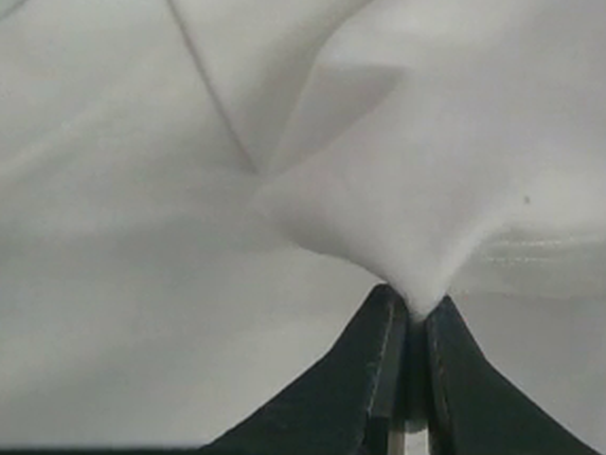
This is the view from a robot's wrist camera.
How far back from the lens is pixel (437, 305)? Tell me briefly.
Answer: Looks like 13.0 cm.
Tell me how far into the scene pixel (227, 195) sits, measured from the camera. Tell me briefly.
Answer: 19.5 cm.
How far away from the viewer does pixel (441, 240) sit? Answer in a sentence.
Answer: It's 15.6 cm away.
How far back from the lens is pixel (39, 77)? Tell me briefly.
Answer: Roughly 16.8 cm.
Which is farther out, pixel (532, 379) or pixel (136, 225)? Answer in a sentence.
Answer: That would be pixel (532, 379).
